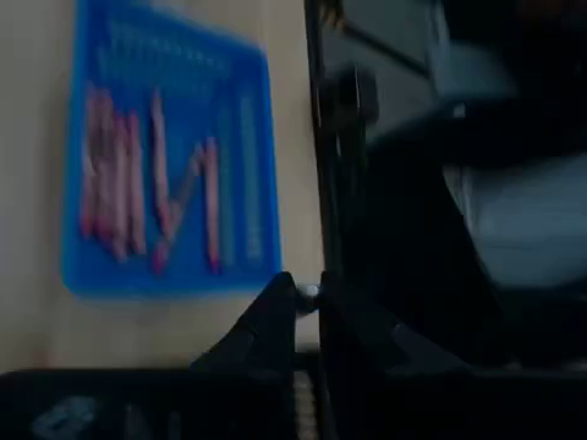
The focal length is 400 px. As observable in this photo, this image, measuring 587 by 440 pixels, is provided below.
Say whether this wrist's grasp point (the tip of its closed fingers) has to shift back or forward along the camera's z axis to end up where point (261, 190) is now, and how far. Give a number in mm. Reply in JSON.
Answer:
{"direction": "forward", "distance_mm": 132}

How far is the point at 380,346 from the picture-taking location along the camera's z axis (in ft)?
0.22

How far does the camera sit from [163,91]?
26.2cm

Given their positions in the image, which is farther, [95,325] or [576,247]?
[576,247]

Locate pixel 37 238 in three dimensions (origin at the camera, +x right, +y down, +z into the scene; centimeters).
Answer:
(-13.7, 1.0, 20.2)

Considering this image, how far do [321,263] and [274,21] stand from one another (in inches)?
8.64

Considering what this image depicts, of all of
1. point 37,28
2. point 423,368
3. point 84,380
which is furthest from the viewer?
point 37,28

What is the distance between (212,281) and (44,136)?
0.412ft

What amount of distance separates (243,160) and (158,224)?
0.223 feet

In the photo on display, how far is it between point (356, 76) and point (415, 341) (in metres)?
0.29

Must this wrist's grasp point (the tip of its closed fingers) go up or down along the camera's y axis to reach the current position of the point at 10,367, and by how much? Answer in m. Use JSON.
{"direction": "down", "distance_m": 0.052}

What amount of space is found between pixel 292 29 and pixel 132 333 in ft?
0.97

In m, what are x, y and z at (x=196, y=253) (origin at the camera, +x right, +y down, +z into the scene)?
(-0.064, 0.022, 0.255)

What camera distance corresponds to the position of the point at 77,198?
16.7cm

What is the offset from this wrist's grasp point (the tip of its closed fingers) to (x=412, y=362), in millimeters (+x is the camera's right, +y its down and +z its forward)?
(14, 1, -49)

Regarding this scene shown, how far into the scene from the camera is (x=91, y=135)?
22.2cm

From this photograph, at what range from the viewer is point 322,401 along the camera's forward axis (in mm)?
236

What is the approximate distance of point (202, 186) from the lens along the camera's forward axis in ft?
0.88

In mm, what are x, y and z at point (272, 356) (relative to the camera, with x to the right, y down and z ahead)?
(-3, 21, 62)

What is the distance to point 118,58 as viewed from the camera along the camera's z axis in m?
0.23

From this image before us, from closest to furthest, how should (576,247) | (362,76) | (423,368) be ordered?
(423,368) → (362,76) → (576,247)

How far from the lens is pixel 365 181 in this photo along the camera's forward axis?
343 millimetres

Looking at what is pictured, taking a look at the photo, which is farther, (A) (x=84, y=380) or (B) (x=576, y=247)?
(B) (x=576, y=247)

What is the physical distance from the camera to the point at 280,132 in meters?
0.33

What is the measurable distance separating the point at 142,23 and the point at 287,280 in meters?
0.19

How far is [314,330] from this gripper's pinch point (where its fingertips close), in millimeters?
208

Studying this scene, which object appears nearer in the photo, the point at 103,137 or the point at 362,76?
the point at 103,137
